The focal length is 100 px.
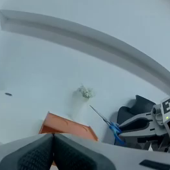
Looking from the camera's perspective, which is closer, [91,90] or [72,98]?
[91,90]

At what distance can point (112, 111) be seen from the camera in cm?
97.4

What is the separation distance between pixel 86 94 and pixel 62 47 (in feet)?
1.60

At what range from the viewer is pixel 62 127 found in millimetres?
399

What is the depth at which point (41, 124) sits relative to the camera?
0.47 metres

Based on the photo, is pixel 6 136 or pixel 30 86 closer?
pixel 6 136

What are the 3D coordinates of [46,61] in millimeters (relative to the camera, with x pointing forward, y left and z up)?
(827, 340, 221)

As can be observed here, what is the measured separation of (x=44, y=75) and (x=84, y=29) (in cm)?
53.8

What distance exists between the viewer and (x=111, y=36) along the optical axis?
2.617ft

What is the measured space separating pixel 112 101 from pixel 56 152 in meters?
0.93

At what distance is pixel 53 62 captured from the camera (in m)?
0.84

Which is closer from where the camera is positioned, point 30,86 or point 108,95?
point 30,86

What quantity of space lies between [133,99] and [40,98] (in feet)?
3.08

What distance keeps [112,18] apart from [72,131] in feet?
3.07

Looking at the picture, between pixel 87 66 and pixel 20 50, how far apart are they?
2.182ft

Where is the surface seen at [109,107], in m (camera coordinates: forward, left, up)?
(0.967, -0.244, -0.212)

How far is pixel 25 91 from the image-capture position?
777 millimetres

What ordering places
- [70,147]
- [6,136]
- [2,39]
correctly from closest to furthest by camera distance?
1. [70,147]
2. [6,136]
3. [2,39]

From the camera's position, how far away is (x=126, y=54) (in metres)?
1.01

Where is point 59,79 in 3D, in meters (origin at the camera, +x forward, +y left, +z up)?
(0.853, 0.224, 0.050)

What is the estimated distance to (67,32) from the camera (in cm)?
87.3

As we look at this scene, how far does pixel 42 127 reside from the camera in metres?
0.35

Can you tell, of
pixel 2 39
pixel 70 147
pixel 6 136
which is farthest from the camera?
pixel 2 39
